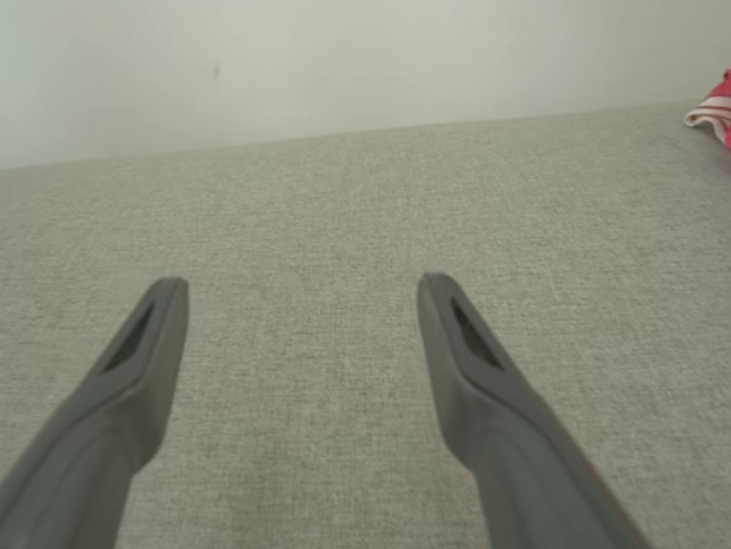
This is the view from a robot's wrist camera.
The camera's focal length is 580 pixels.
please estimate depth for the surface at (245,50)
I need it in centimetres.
47.2 cm.

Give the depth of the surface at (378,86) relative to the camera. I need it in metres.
0.491 m.

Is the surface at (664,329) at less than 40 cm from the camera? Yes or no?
Yes.

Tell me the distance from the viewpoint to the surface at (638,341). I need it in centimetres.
19.4 cm.

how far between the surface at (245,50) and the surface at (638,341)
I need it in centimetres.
39.5 cm.

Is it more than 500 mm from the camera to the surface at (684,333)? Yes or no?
No.

